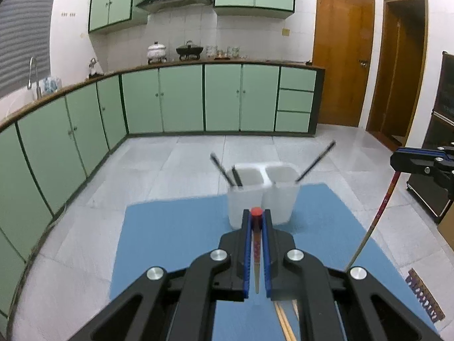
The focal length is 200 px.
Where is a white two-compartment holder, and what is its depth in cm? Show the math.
Position in the image: (270, 186)
Endpoints: (227, 196), (297, 193)
Size in the image = sqrt((297 - 227)**2 + (196 - 193)**2) = 70 px
Physical size ~ 14.2 cm
Depth = focal length * physical size / size in the image = 200 * 14.2 / 70 = 40.6 cm
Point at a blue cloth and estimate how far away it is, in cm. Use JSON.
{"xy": [167, 234], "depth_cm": 39.6}
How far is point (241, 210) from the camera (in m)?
0.40
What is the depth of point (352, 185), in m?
1.48
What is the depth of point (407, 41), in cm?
187.9
